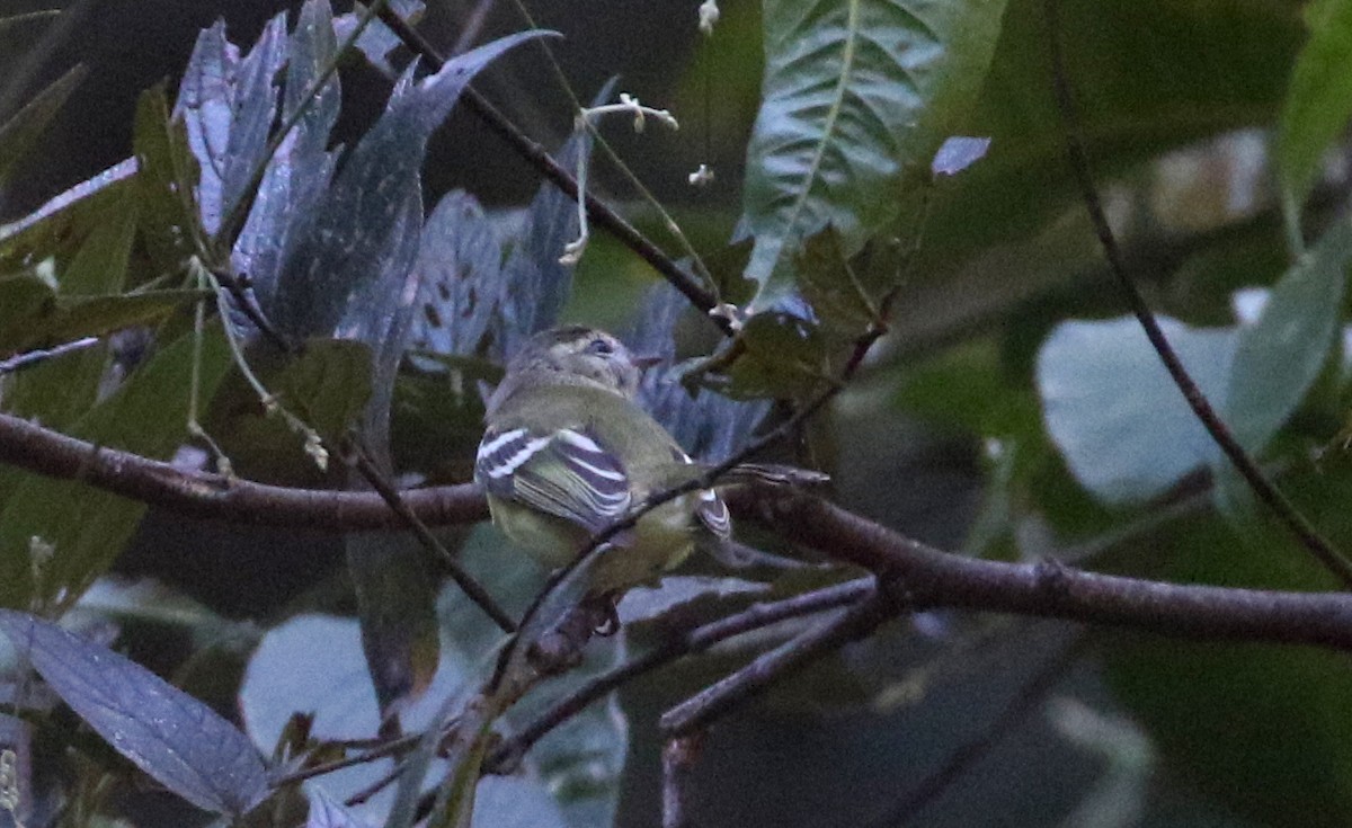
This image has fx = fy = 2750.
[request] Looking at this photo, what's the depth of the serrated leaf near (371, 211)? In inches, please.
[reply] Somewhere near 23.0 in.
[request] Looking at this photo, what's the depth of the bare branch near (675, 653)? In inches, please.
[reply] Somewhere near 25.1 in.
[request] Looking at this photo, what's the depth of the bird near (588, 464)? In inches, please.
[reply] Somewhere near 32.3 in.
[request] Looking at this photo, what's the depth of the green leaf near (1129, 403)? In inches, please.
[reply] Somewhere near 35.1 in.
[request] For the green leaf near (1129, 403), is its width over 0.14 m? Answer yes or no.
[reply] no
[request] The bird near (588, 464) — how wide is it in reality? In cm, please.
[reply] Probably around 5.6 cm.
